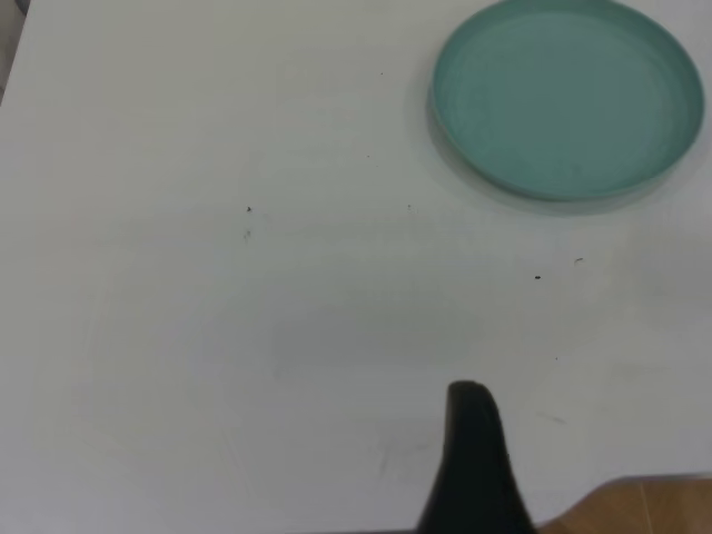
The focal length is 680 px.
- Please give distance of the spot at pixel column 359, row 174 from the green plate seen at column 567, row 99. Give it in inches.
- approx. 7 in
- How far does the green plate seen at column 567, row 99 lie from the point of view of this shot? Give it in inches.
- approx. 21 in
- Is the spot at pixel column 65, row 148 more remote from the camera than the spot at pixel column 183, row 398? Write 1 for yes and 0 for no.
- 1
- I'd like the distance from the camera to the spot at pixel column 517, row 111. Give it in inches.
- approx. 21 in
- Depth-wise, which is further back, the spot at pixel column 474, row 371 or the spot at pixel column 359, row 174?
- the spot at pixel column 359, row 174
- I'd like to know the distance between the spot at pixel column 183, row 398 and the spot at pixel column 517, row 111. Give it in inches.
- approx. 13 in
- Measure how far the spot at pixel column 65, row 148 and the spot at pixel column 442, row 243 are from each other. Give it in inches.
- approx. 12 in
